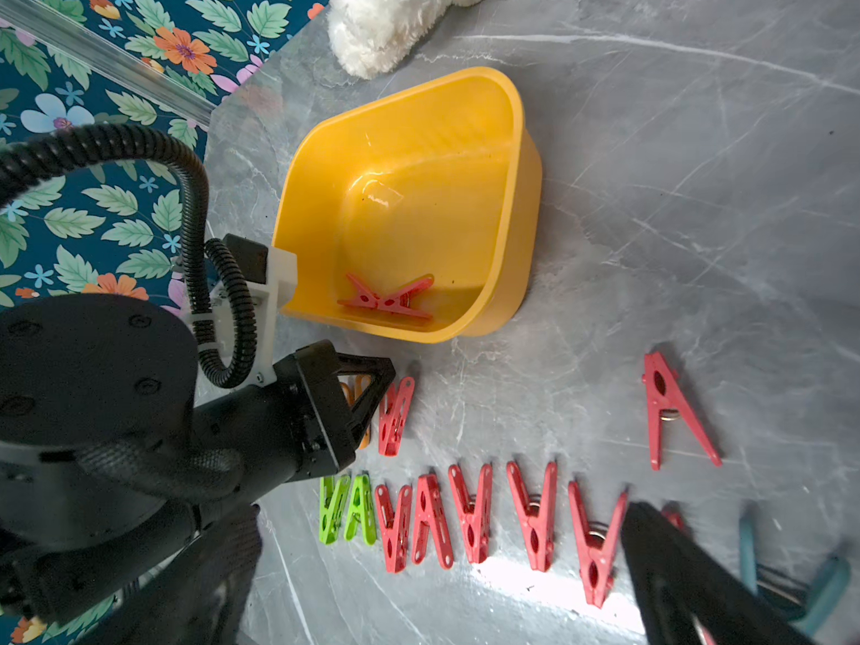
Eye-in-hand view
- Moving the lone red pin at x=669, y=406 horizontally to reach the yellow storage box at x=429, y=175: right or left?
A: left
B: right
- A
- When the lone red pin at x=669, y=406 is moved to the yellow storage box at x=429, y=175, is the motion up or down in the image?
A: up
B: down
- A
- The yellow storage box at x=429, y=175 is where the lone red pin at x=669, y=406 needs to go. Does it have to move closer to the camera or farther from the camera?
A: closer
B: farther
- B
